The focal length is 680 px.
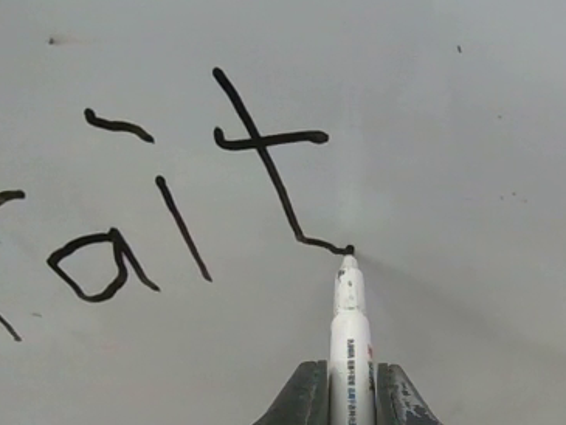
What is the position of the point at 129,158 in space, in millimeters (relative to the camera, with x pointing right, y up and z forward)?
(-38, 13, 176)

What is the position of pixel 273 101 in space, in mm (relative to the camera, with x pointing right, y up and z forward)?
(-2, 26, 163)

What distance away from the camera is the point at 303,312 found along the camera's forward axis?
20.4cm

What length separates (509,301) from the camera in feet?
0.645

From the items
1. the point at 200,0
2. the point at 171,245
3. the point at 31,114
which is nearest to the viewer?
the point at 200,0

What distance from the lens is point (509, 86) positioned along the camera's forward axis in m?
0.156

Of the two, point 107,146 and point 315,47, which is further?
point 107,146

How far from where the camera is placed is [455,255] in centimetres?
18.7

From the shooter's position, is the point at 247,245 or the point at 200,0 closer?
the point at 200,0

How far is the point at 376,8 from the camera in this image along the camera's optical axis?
0.485ft

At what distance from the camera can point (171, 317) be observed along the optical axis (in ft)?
0.687

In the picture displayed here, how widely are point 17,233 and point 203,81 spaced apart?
73mm

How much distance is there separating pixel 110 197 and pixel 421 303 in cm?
9.3

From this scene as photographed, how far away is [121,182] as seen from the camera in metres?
0.181

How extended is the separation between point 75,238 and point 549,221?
131 mm

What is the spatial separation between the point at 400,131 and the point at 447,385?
99 millimetres

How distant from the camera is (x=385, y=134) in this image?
166 mm

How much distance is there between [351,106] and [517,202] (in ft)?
0.175

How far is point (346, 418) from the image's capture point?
12.3 centimetres

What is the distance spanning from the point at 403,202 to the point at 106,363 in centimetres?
11.4

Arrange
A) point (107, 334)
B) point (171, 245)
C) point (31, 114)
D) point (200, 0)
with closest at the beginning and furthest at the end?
1. point (200, 0)
2. point (31, 114)
3. point (171, 245)
4. point (107, 334)

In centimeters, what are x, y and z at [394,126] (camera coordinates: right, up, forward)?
(2.8, 2.1, 16.5)

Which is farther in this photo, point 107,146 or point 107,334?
point 107,334
